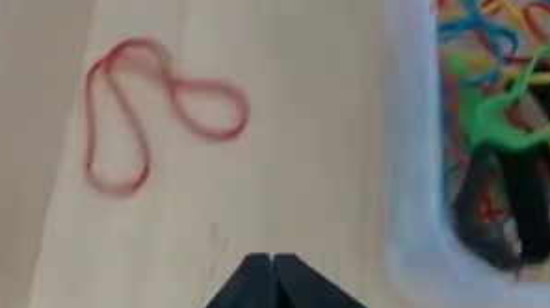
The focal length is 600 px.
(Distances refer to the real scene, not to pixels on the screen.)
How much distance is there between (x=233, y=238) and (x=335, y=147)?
6.5cm

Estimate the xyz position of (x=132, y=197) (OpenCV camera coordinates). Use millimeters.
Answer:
(-63, 19, 261)

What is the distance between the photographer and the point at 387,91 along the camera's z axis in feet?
0.985

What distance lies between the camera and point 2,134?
0.265m

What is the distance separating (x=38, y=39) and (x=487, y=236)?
224 mm

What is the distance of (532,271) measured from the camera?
26.9cm

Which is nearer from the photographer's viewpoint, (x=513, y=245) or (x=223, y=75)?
(x=513, y=245)

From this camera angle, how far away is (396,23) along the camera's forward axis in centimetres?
31.8

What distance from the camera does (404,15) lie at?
320mm

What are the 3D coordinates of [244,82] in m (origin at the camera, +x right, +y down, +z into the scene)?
(-0.016, -0.034, 0.292)

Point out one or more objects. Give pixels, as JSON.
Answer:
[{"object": "red band", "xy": [177, 84]}]

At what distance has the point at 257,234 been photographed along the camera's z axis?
0.858 feet

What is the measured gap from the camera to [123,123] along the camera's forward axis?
0.275m

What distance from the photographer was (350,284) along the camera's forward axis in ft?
0.845

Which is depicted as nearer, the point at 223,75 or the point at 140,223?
the point at 140,223

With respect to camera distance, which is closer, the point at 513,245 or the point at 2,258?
the point at 2,258

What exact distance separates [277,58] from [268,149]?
0.163ft

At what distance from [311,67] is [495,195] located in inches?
4.01
